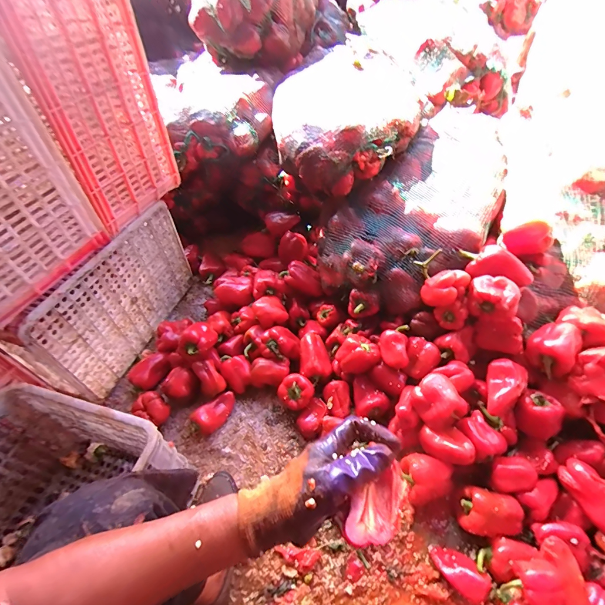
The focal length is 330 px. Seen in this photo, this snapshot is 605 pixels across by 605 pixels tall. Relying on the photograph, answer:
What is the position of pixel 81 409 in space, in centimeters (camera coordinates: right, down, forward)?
(-40.6, 19.6, 60.8)

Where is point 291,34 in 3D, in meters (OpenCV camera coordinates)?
(-0.039, -0.905, 1.116)

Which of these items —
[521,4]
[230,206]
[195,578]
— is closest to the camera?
[195,578]

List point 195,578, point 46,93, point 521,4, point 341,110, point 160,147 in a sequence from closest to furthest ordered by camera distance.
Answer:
point 195,578
point 46,93
point 160,147
point 341,110
point 521,4

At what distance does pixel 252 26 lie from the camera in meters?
1.06

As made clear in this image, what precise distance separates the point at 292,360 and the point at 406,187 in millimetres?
566

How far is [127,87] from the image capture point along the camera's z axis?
0.72 metres

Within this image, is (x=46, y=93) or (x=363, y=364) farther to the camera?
(x=363, y=364)

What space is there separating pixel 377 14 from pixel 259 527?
5.579ft

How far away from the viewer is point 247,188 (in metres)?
1.16

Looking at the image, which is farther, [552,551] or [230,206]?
[230,206]

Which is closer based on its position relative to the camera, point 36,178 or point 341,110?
point 36,178

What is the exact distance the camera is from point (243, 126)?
1.01 m

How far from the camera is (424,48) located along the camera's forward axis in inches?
43.96

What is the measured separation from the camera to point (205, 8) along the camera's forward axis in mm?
1038

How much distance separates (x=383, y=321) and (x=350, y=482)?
0.62 m

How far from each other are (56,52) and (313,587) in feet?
3.57

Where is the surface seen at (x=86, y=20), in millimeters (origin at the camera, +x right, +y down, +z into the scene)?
(-418, -544, 639)

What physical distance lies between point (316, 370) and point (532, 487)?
50.3cm

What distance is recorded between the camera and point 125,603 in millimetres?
265

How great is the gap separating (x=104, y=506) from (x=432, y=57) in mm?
1448

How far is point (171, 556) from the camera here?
275 mm

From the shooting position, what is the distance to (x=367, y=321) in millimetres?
917
